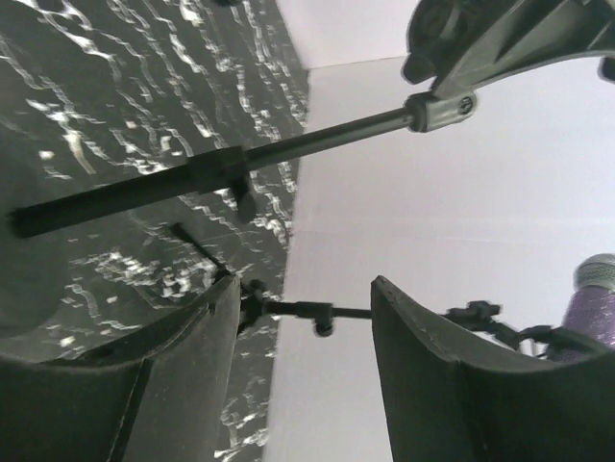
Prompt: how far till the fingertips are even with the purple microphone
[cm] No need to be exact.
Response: 7

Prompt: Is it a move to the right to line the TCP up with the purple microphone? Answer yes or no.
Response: Yes.

